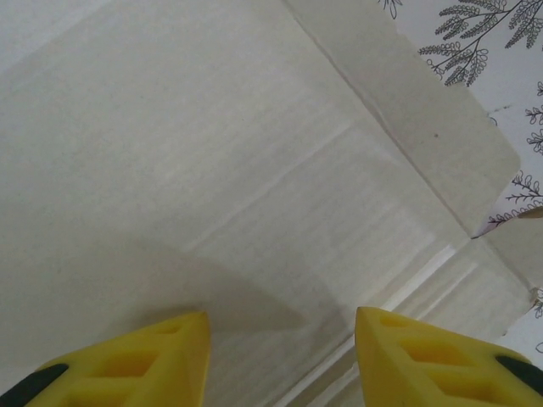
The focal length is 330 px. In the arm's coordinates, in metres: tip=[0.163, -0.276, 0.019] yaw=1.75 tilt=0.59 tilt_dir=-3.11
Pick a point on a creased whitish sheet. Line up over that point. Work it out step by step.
Creased whitish sheet: at (193, 163)
Spot straight below the gripper: (278, 319)
Error right in the image ≈ -0.026 m
Error up in the image ≈ 0.048 m
Image right, in the arm's axes = (cos(yaw), sin(yaw)) = (cos(1.75), sin(1.75)) = (-0.178, 0.984)
Image up, in the arm's axes = (-sin(yaw), cos(yaw)) = (-0.984, -0.178)
Move = error right × image right + error up × image up = -0.026 × (-0.178, 0.984) + 0.048 × (-0.984, -0.178) = (-0.043, -0.034) m
New position = tip + move = (0.163, -0.276) + (-0.043, -0.034) = (0.120, -0.310) m
Distance to move = √((-0.043)² + (-0.034)²) = 0.055 m
Lined up already (within 0.02 m)? 0.055 ≥ 0.02, so no
